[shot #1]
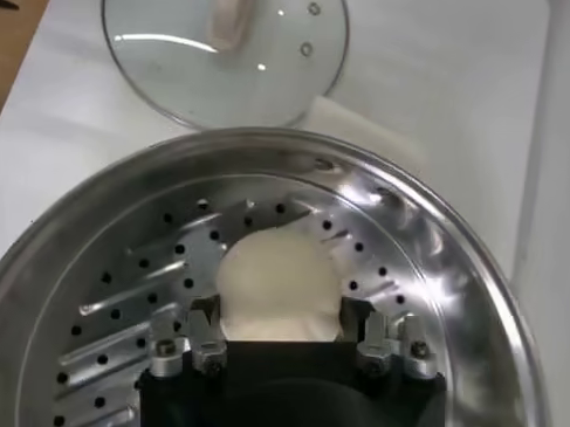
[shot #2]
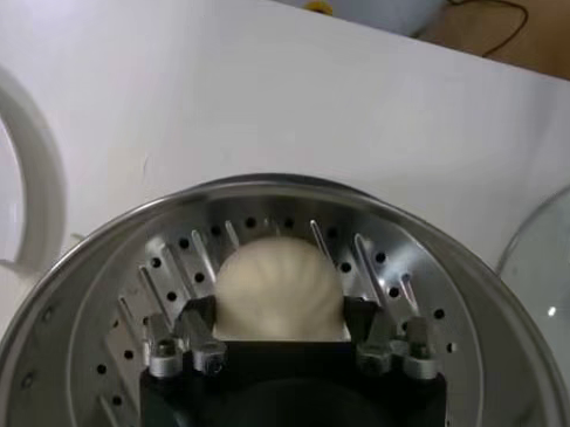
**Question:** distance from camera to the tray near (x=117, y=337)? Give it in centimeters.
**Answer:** 25.4

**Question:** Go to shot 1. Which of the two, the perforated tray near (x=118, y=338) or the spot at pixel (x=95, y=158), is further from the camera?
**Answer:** spot at pixel (x=95, y=158)

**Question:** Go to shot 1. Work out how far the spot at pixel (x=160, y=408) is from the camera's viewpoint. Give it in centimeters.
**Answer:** 12.6

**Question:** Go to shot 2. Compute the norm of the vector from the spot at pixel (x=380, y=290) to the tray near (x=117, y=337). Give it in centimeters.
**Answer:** 18.0

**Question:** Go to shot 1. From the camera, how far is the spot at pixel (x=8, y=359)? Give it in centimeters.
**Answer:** 19.4

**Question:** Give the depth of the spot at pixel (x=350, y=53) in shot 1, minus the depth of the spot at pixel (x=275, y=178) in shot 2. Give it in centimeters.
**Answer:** 29.0

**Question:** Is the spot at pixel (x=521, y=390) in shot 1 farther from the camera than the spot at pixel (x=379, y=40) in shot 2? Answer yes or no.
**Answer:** No.

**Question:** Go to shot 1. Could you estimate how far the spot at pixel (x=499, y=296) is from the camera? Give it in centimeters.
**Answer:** 22.1

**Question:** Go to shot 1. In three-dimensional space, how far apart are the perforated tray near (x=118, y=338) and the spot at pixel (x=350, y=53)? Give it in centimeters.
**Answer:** 40.2

